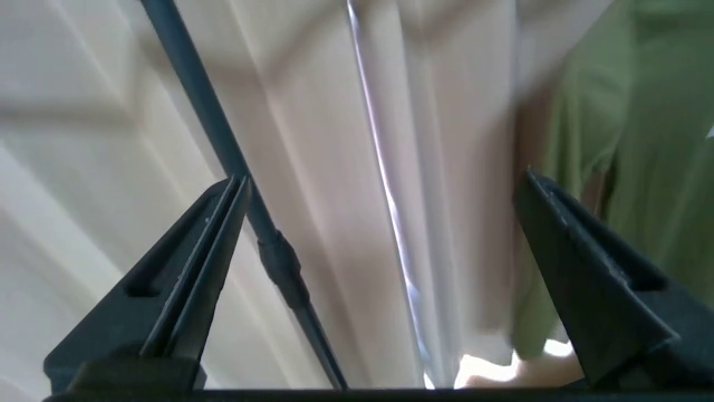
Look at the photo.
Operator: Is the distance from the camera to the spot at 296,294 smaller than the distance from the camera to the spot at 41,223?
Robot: Yes.
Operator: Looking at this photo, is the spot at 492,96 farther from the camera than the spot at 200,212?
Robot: Yes.
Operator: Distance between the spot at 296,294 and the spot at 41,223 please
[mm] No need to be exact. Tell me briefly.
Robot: Straight-line distance, the spot at 296,294 to the spot at 41,223: 332mm.
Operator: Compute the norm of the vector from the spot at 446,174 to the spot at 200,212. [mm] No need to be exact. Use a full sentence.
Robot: The spot at 200,212 lies at a distance from the spot at 446,174 of about 509mm.
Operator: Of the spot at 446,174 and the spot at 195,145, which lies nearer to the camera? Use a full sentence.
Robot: Between the spot at 446,174 and the spot at 195,145, the one more in the foreground is the spot at 195,145.
